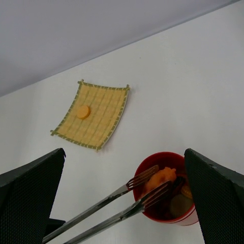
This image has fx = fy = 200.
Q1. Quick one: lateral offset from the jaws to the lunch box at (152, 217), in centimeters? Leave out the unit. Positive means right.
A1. 4.1

